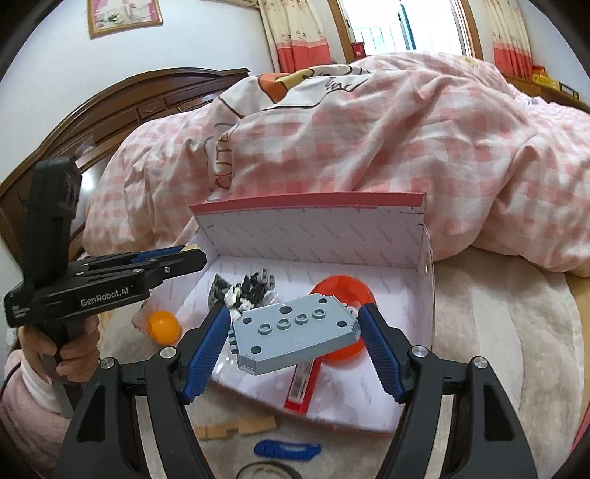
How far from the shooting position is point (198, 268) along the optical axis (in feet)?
0.589

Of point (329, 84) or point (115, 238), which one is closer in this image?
point (329, 84)

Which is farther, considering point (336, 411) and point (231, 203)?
point (231, 203)

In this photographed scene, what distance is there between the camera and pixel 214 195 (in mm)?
308

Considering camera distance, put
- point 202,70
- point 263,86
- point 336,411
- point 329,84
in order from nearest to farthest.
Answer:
point 336,411 → point 329,84 → point 263,86 → point 202,70

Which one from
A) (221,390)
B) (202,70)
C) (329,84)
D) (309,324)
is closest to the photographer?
(309,324)

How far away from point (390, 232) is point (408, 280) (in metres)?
0.055

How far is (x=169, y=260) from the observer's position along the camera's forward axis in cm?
15.6

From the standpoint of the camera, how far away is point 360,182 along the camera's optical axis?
0.195m

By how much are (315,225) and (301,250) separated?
0.143 feet

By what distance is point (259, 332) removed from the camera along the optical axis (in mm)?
106

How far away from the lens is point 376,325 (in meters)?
0.092

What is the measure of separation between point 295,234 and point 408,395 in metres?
0.199

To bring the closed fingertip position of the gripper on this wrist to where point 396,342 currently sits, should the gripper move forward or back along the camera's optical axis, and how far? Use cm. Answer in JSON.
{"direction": "back", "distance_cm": 5.1}

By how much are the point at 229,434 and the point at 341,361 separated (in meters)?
0.116

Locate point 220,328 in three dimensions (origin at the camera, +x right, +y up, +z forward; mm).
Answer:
(-36, -39, 100)

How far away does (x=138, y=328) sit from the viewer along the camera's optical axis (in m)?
0.190

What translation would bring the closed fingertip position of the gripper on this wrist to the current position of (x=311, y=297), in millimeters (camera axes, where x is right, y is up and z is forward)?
(8, 6, 4)

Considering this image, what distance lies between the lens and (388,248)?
206mm

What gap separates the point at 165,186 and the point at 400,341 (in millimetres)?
338

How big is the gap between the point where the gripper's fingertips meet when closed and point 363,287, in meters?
0.061

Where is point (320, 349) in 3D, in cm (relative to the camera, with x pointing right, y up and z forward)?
(1.2, -4.9, 10.0)

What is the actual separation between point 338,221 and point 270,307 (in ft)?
0.371

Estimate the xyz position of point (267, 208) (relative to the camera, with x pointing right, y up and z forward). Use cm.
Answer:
(-2.9, 4.0, 22.9)

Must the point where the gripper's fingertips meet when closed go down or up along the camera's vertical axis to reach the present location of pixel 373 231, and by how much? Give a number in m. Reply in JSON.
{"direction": "up", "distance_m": 0.051}

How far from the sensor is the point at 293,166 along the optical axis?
22.0 centimetres

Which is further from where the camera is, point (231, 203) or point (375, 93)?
point (231, 203)
